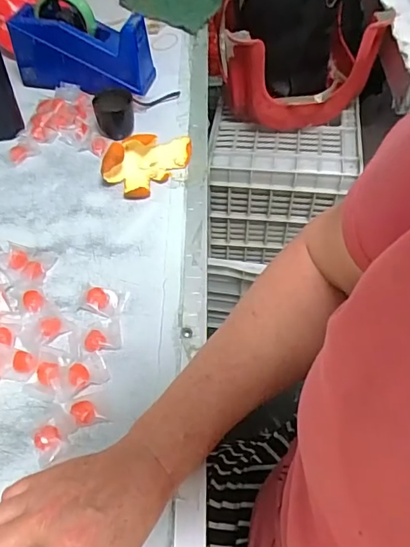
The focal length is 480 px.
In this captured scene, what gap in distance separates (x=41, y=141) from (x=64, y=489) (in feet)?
1.59

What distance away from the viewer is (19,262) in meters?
0.51

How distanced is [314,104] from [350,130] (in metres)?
0.10

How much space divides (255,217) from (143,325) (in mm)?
519

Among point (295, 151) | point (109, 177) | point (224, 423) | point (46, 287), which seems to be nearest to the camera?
point (224, 423)

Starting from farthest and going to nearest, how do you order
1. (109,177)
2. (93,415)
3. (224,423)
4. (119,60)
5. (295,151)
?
(295,151), (119,60), (109,177), (93,415), (224,423)

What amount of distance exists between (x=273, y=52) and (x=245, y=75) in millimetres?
87

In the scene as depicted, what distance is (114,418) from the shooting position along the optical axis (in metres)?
0.41

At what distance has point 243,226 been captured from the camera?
3.153 feet

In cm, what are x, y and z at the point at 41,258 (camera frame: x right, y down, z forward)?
(-18.2, -1.7, 51.8)

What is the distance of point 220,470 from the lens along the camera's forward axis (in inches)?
19.96

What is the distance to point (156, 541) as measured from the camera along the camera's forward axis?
1.145 ft

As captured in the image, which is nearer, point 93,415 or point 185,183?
point 93,415

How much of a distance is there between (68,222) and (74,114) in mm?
197

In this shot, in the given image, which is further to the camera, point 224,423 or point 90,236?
point 90,236

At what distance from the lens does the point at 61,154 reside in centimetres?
64.2

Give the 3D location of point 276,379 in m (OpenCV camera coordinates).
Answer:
(0.055, 0.082, 0.370)

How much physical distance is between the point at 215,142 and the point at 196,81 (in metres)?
0.16

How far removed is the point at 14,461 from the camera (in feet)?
1.26

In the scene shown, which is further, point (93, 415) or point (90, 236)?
point (90, 236)

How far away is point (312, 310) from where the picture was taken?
1.200 feet

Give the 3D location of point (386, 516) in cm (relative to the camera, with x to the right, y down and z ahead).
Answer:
(7.7, 10.4, 20.7)

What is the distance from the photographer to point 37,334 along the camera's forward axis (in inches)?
17.67
